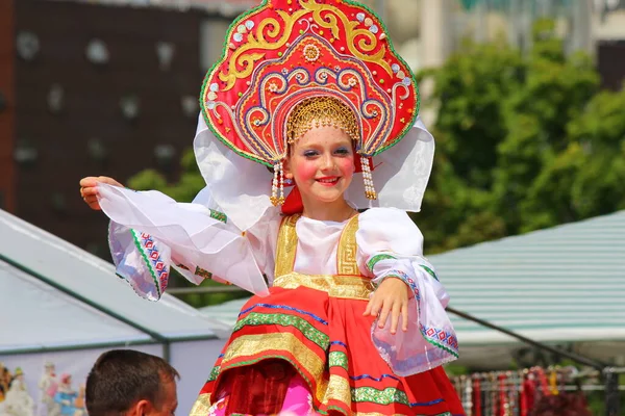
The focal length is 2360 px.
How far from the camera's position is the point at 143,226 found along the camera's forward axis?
8.39 metres

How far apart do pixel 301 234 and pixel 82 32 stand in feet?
206

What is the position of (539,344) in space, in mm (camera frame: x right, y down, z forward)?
(1289, 779, 13414)

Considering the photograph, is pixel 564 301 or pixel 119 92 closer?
pixel 564 301

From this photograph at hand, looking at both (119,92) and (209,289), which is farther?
(119,92)

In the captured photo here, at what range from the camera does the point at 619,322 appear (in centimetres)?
1408

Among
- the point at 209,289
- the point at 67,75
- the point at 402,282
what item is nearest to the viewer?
the point at 402,282

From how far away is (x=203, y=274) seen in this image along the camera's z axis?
8.79 meters

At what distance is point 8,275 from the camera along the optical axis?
1141 centimetres

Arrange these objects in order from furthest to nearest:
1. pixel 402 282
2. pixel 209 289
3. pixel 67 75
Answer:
pixel 67 75
pixel 209 289
pixel 402 282

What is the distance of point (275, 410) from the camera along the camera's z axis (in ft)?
26.5

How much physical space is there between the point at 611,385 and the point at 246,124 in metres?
5.70

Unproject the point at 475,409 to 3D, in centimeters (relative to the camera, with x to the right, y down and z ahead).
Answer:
(110, 136, 1591)

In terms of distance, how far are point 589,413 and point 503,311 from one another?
3.79m

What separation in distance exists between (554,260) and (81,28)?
55398 mm

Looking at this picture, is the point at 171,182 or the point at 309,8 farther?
the point at 171,182

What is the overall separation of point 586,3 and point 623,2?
14830mm

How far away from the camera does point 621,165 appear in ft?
123

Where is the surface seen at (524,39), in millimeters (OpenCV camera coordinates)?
(5704, -4555, 63437)

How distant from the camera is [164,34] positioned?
73478 millimetres

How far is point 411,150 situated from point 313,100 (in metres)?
0.54

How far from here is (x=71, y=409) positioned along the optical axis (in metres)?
12.1

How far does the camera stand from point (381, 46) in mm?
8878
